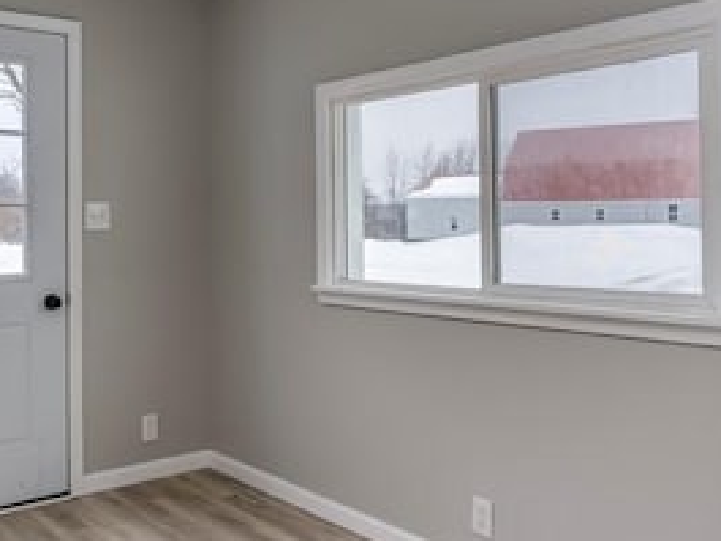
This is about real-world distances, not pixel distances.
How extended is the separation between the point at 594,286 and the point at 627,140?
0.44 m

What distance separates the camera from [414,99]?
10.3ft

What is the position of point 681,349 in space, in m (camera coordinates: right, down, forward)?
(0.84, 0.20, 2.39)

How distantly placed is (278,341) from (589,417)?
1545 millimetres

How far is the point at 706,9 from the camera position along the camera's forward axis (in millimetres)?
2247

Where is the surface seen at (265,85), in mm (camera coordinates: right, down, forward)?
(-442, -842, 3729)

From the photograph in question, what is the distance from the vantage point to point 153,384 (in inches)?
155

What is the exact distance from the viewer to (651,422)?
2464 mm

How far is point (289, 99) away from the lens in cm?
360

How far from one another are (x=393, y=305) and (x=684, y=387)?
1091 mm

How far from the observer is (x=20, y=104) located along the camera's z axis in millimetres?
3407

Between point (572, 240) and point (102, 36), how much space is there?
2.29 meters

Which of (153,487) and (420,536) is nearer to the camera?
(420,536)

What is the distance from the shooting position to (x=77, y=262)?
3625 mm

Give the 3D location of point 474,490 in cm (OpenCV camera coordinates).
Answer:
(36, 73, 293)

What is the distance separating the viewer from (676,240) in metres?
2.43

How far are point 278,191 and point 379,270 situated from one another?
651 mm

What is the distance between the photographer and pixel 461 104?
2.97m

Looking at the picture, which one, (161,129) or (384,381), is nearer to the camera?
(384,381)

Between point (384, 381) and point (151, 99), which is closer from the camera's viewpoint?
point (384, 381)

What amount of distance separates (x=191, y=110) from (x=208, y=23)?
0.45 metres
